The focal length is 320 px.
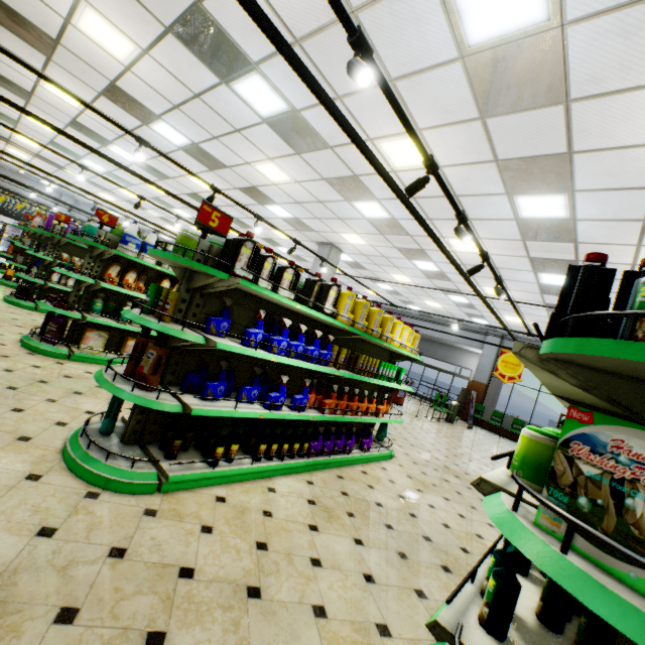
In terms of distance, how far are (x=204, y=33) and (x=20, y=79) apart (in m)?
6.37

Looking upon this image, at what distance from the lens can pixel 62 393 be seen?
155 inches

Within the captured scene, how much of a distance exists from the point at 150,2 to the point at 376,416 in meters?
6.48

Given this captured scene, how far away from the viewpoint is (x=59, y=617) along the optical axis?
154 centimetres

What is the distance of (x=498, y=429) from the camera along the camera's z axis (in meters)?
16.1

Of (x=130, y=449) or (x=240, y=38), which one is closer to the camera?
(x=130, y=449)

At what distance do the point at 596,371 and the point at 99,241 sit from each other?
676 cm

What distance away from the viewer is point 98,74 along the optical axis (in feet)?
20.1

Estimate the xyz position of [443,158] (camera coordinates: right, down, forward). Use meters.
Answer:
(1.93, -2.61, 5.14)

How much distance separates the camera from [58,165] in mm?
13367

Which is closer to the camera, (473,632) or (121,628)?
(473,632)

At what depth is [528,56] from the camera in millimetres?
3230

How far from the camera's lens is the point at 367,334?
4.38 metres

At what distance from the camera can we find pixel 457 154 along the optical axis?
16.2 ft

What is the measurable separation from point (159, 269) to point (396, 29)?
194 inches

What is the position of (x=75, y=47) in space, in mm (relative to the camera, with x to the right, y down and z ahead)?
(-4276, -4747, 5574)

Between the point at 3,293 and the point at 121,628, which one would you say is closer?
the point at 121,628

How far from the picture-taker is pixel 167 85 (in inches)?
225

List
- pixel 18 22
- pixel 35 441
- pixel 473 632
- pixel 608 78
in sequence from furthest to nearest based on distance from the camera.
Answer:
pixel 18 22
pixel 608 78
pixel 35 441
pixel 473 632

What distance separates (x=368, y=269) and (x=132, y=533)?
12243mm

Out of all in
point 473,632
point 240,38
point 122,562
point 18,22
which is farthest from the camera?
point 18,22

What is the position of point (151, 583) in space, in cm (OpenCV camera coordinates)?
(-99, 152, 188)

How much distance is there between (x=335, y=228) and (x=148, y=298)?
7.73 m
